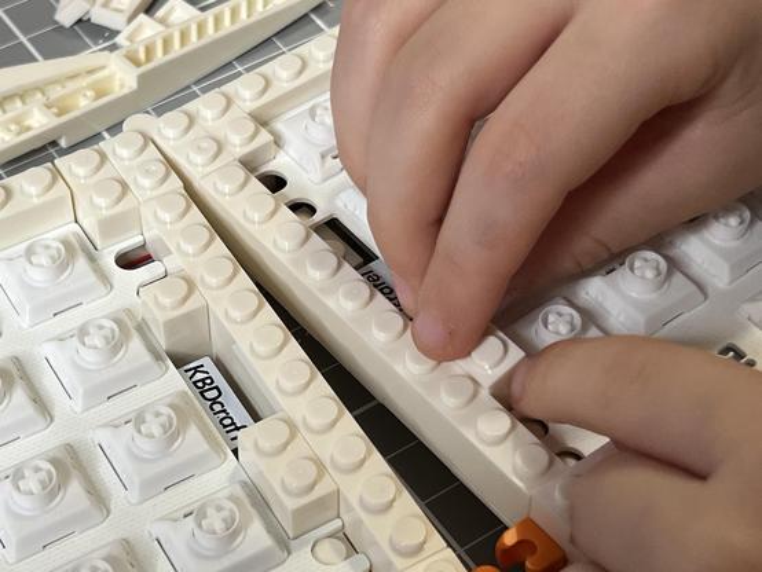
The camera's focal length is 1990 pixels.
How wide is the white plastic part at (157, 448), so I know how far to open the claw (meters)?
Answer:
Just about 0.014 metres.
